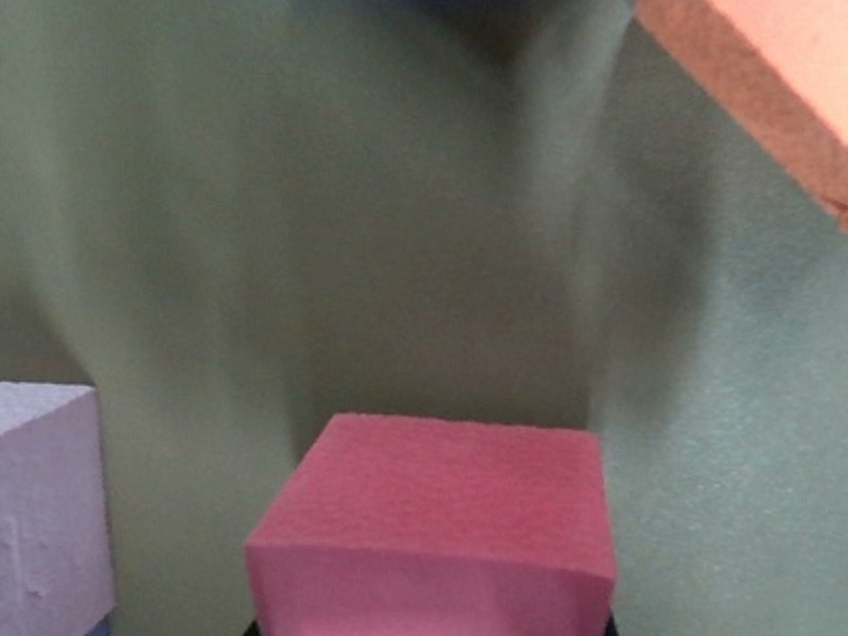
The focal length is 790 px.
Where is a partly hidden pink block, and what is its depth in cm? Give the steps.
Location: (432, 559)
Edges: (259, 621), (607, 621)
Span in the image = 607 − 259 = 348 px
Physical span ≈ 5.5 cm
Depth = focal length × physical span / span in the image = 790 × 5.5 / 348 = 12.5 cm
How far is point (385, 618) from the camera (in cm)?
12.3
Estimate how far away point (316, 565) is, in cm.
12.1
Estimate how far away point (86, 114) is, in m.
0.179
